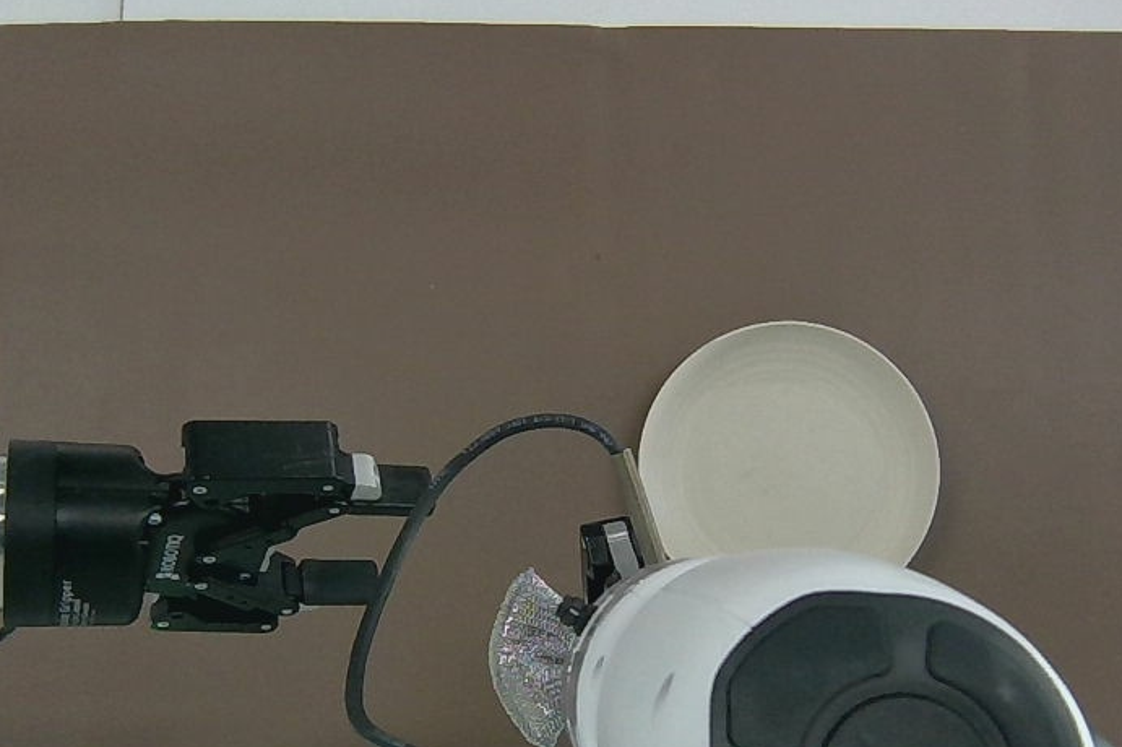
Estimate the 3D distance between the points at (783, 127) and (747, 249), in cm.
10.3
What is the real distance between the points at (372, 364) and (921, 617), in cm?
71.9
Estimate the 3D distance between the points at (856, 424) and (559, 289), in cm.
25.4
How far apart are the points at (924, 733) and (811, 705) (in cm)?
2.1
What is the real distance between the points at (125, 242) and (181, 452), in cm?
17.5
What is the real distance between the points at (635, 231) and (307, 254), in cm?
26.1
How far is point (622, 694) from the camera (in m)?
0.248
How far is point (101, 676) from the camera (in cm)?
84.1
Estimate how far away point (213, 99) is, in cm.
89.0
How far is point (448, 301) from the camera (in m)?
0.879
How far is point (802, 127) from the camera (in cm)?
88.8
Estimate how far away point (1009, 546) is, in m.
0.853
